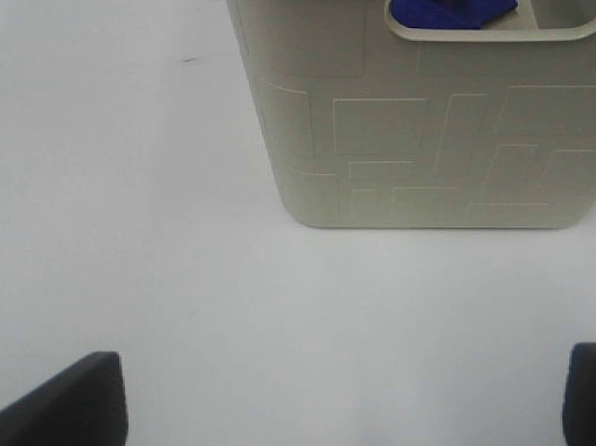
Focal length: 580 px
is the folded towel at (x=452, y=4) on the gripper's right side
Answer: Yes.
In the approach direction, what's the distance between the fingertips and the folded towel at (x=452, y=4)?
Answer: 41.1 cm.
